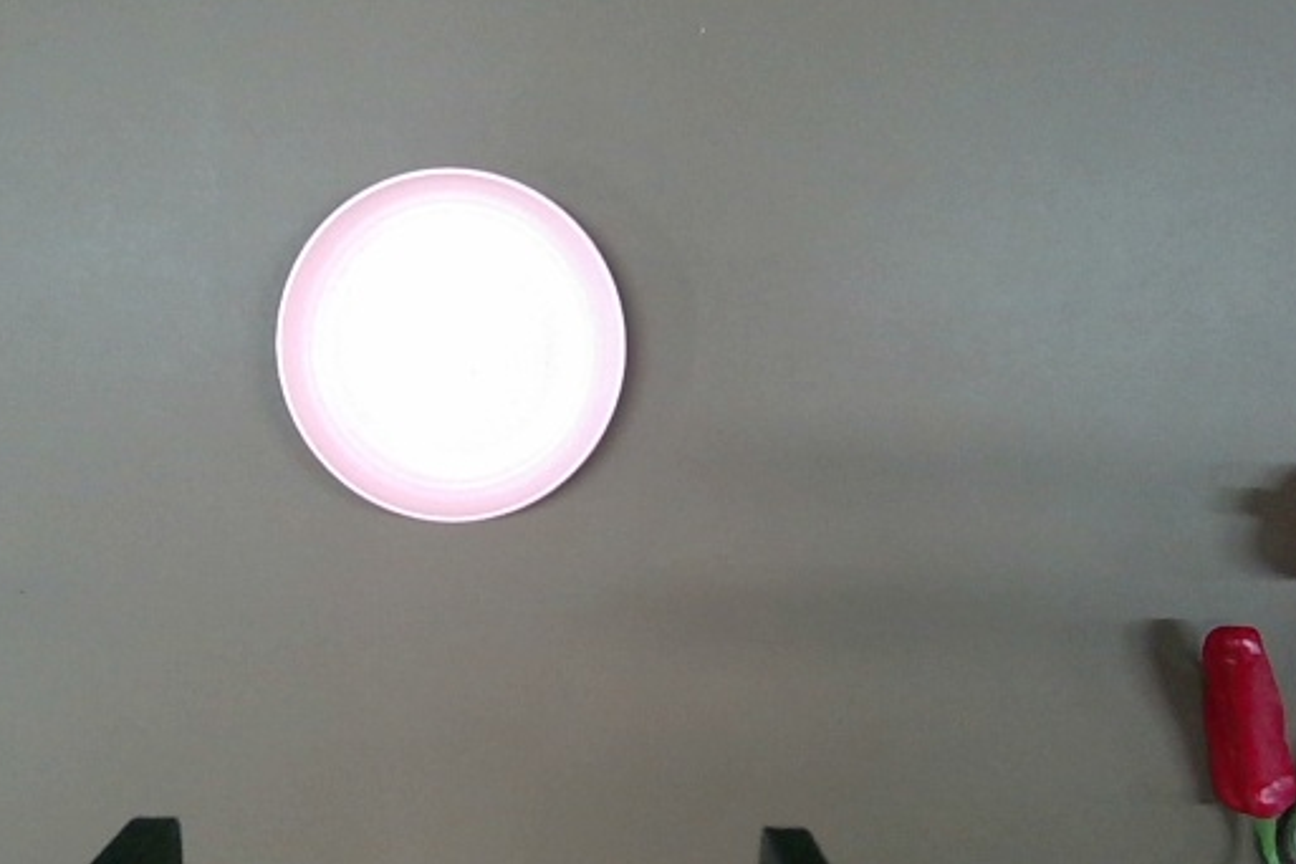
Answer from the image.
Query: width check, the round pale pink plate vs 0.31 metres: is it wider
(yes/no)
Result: No
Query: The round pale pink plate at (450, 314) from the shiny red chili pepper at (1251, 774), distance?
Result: A string stretched from the round pale pink plate at (450, 314) to the shiny red chili pepper at (1251, 774) would measure 0.550 metres.
